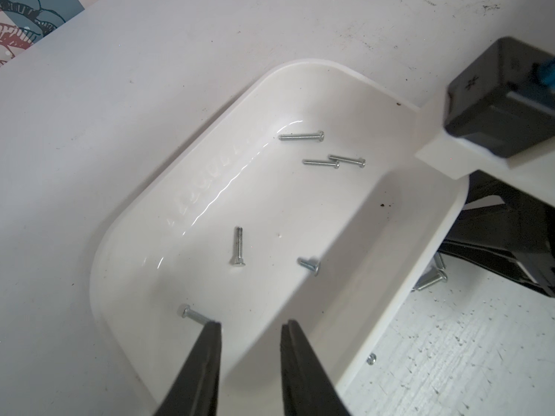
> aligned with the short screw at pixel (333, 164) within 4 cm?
No
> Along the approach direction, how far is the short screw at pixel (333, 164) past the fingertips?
16.3 cm
